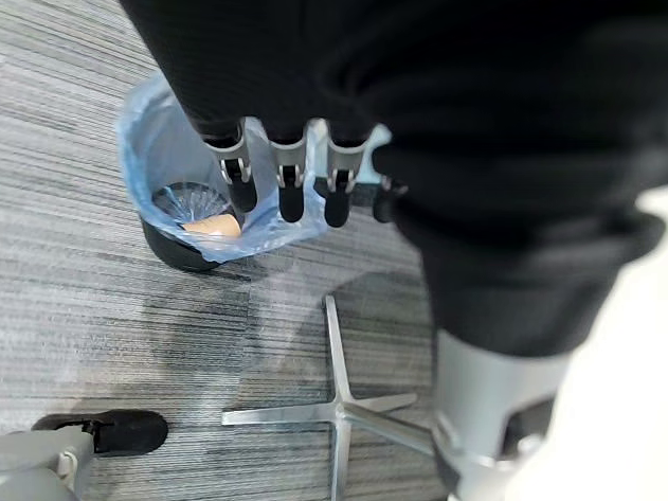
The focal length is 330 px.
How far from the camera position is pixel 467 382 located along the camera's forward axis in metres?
0.064

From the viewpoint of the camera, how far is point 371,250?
74.4 centimetres

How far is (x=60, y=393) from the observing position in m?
0.483

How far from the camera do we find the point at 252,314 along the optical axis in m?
0.610

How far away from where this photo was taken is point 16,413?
0.458m

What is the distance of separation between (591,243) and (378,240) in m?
0.711

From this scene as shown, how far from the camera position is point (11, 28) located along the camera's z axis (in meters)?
0.539

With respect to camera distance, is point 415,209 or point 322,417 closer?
point 415,209

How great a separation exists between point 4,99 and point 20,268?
0.854 ft

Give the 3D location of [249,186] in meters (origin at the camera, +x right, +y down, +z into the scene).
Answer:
(-0.045, -0.033, 0.178)

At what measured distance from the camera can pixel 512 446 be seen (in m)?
0.066

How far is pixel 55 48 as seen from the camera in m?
0.560

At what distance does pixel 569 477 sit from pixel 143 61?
0.771 m

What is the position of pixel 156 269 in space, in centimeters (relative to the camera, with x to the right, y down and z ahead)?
(-29.6, 3.3, 56.1)

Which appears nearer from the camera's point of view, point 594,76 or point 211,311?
point 594,76

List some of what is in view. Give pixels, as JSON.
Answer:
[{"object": "orange scrap", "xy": [215, 226]}]

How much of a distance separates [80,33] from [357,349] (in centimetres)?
74.5

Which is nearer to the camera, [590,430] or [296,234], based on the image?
[590,430]
